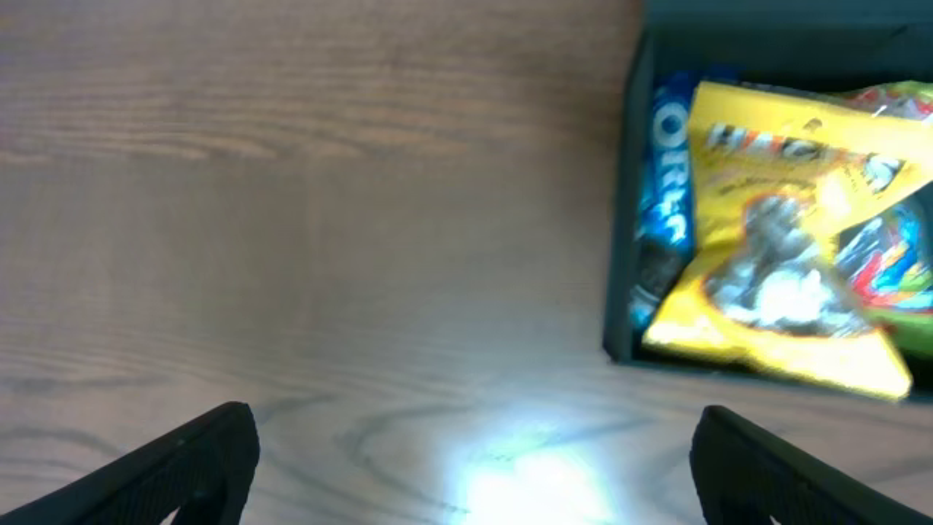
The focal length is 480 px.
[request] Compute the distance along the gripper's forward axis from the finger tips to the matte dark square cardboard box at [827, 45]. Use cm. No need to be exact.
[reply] Around 20 centimeters to go.
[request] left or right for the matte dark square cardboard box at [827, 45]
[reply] I'm going with right.
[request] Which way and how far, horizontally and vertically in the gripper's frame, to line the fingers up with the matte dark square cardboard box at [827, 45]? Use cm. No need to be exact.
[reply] Move the gripper 19 centimeters right and 7 centimeters up.
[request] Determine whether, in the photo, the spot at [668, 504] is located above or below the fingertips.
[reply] The spot at [668, 504] appears below the fingertips in the photo.
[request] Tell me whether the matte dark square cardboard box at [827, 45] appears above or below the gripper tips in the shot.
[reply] The matte dark square cardboard box at [827, 45] appears above the gripper tips in the shot.
